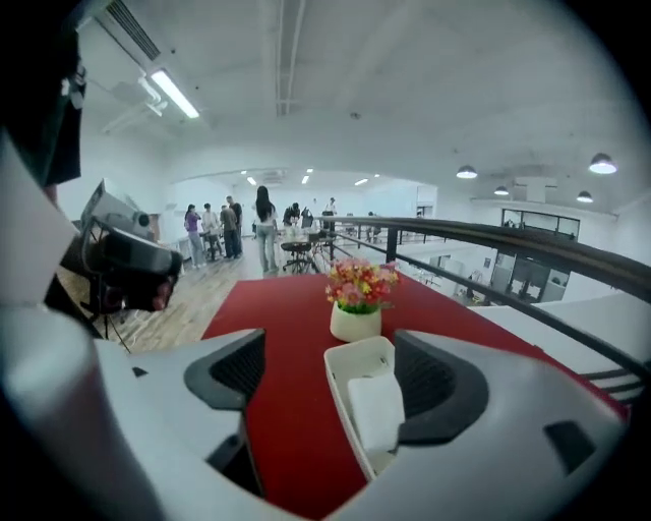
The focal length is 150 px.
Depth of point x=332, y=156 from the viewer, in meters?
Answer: Its depth is about 3.29m.
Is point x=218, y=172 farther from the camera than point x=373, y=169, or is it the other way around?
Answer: Point x=373, y=169 is the farther one.
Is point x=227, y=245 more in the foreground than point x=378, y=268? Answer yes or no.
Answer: no
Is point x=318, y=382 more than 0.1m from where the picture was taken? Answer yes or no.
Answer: yes
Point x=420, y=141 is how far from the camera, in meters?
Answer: About 3.27m.
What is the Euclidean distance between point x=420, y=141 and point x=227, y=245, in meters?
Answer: approx 6.08m
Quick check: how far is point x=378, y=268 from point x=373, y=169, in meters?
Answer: Roughly 4.12m.
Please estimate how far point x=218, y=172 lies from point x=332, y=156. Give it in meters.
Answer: Just about 2.75m.
